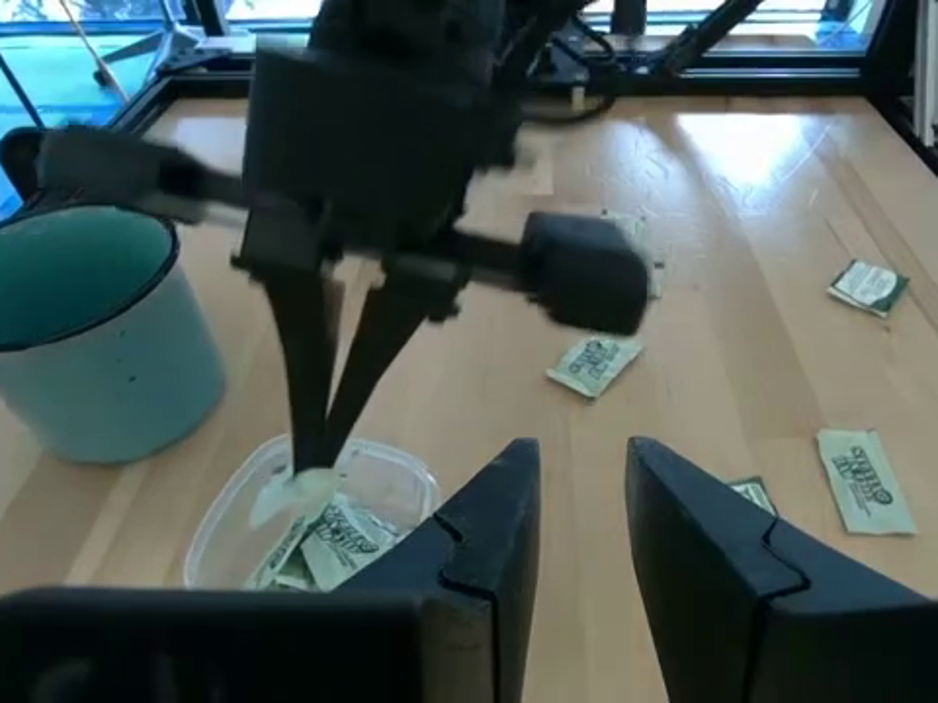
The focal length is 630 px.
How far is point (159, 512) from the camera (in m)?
0.307
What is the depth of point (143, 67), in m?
2.740
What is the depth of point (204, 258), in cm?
45.6
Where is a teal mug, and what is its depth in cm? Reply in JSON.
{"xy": [57, 301], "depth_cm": 33.7}
